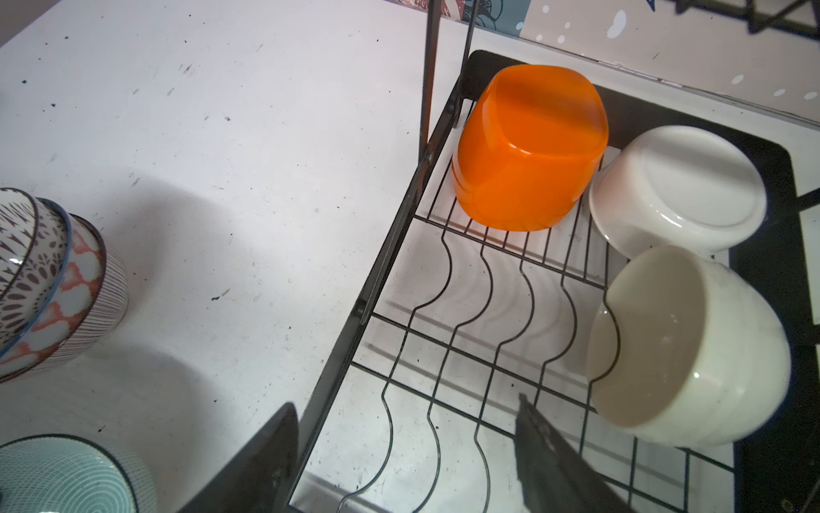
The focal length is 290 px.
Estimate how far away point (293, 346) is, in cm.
24.2
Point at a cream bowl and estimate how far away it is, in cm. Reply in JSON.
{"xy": [692, 351], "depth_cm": 14.2}
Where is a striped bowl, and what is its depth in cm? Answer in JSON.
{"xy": [109, 302], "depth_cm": 20.8}
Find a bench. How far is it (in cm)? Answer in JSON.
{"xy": [222, 133], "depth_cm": 31.9}
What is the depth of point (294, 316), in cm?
25.0
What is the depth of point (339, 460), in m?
0.213
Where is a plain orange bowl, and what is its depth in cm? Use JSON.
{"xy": [528, 146], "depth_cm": 19.5}
